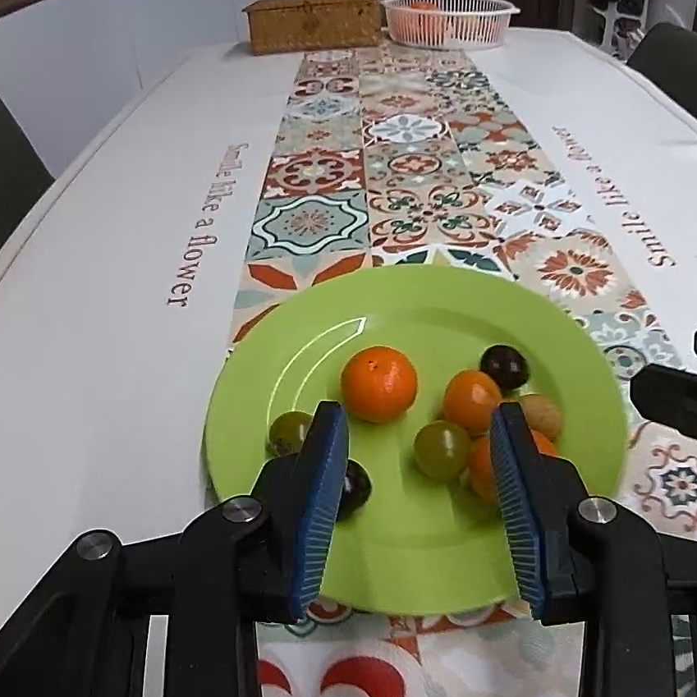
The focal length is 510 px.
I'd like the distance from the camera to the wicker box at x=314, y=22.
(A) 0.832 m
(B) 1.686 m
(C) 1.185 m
(A) 0.832 m
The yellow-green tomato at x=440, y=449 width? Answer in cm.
2.6 cm.
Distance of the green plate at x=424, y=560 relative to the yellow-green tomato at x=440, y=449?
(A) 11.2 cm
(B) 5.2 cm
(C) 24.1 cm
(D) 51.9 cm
(B) 5.2 cm
